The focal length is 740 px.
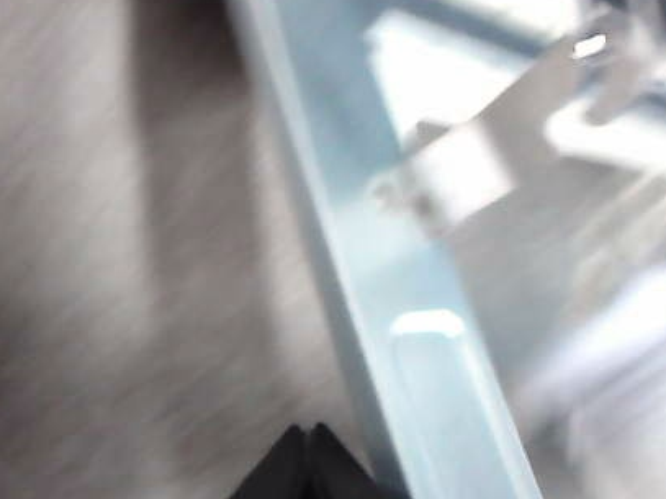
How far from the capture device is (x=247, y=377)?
0.18 meters

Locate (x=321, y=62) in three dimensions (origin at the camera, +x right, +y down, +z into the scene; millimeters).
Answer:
(-3, -41, 165)

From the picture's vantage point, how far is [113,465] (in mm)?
150

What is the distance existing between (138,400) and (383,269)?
0.193 ft

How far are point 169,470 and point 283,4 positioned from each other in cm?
10.3

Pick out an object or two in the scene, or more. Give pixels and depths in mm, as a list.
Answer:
- door [429, 365]: 155 mm

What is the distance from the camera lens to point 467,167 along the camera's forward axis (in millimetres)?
174

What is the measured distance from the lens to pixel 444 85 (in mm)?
204

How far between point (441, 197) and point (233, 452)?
76 millimetres

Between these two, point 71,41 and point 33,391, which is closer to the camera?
point 33,391

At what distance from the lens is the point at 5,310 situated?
0.459ft

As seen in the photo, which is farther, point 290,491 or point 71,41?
point 71,41

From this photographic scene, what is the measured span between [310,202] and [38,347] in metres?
0.06

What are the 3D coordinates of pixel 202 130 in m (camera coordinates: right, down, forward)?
(-0.032, -0.030, 0.183)

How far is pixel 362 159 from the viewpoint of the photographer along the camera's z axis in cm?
16.3

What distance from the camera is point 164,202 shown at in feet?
0.56

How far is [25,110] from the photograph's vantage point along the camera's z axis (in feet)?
0.49

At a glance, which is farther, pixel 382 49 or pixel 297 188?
pixel 382 49
